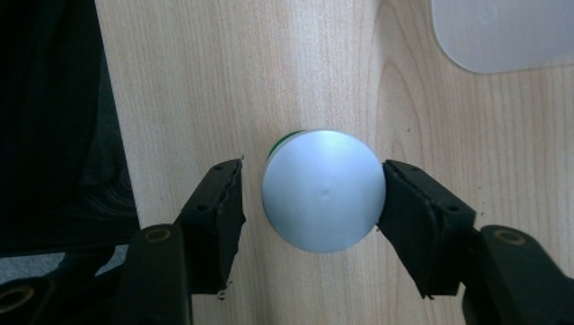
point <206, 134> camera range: 5.6 in.
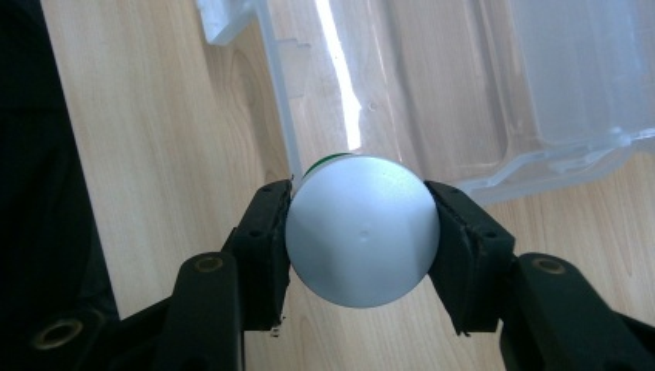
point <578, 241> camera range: 11.3 in.
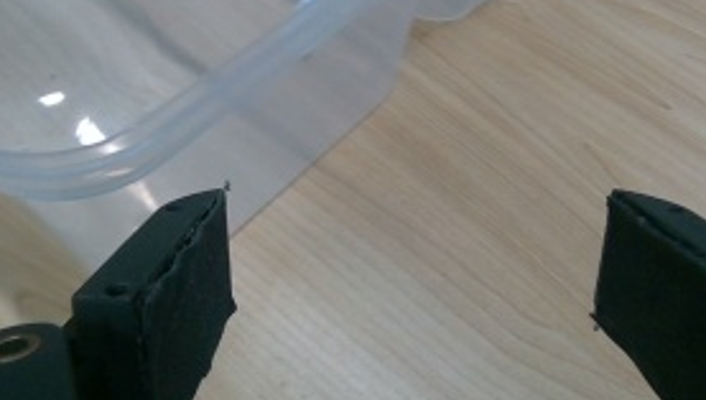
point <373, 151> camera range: 10.3 in.
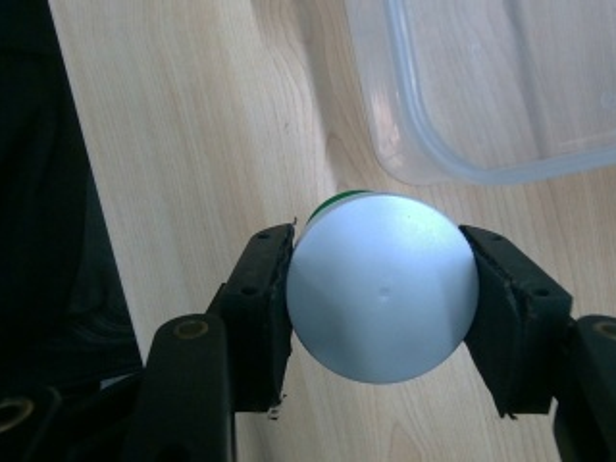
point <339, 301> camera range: 3.3 in.
